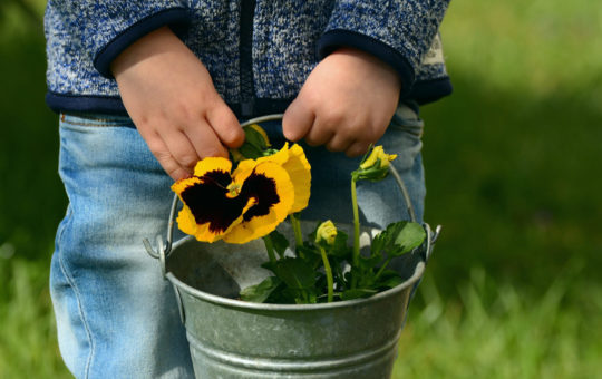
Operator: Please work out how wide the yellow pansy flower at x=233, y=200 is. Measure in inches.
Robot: about 2.8in
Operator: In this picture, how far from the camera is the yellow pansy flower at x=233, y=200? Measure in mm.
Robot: about 770mm
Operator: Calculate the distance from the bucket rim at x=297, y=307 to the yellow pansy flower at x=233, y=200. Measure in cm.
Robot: about 8.1cm
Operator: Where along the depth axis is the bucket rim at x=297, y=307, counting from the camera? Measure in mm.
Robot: about 747mm
